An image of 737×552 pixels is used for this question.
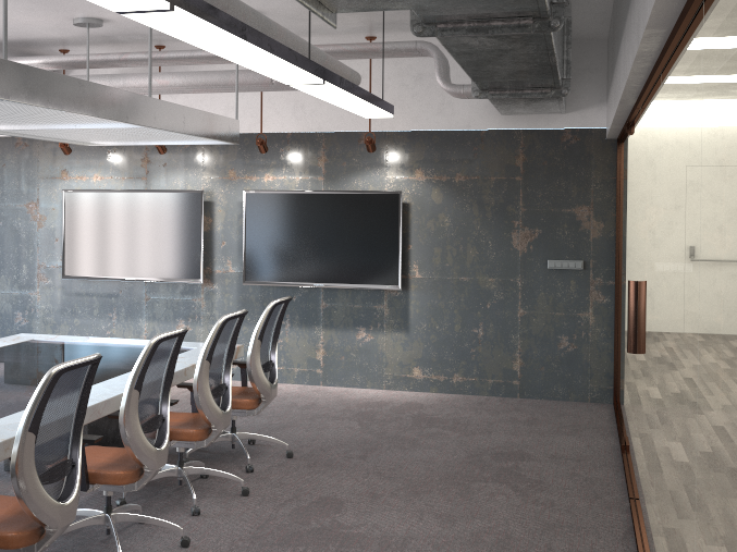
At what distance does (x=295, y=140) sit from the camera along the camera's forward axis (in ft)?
31.5

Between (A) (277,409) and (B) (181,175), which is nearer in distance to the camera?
(A) (277,409)

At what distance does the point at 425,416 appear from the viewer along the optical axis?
8.42 metres

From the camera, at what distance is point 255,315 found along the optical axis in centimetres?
983

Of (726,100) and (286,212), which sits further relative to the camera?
(286,212)

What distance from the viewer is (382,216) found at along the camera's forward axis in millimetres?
9348

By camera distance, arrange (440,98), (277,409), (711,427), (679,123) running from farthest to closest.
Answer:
1. (440,98)
2. (277,409)
3. (679,123)
4. (711,427)

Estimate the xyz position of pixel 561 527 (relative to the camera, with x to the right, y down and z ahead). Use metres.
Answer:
(1.08, 1.41, 5.60)

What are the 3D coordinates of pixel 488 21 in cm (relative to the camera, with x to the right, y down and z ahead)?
(56, -119, 451)

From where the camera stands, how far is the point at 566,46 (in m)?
7.08

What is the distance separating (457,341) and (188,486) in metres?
4.19

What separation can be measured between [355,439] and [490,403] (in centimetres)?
194

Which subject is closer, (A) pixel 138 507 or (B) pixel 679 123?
(B) pixel 679 123

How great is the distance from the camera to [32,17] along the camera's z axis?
7.78 metres

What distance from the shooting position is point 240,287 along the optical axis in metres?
9.84

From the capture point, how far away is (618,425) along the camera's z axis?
8078 mm

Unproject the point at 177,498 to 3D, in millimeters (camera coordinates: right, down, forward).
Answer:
(-1170, 1361, 5929)

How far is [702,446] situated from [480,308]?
655 centimetres

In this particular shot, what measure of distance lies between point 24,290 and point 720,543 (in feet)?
30.2

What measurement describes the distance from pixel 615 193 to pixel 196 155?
4.15m

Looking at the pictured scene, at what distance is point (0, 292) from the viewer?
34.2ft

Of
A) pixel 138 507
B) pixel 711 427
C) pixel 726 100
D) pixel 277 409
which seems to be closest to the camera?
pixel 726 100

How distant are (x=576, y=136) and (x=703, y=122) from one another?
6.35 m
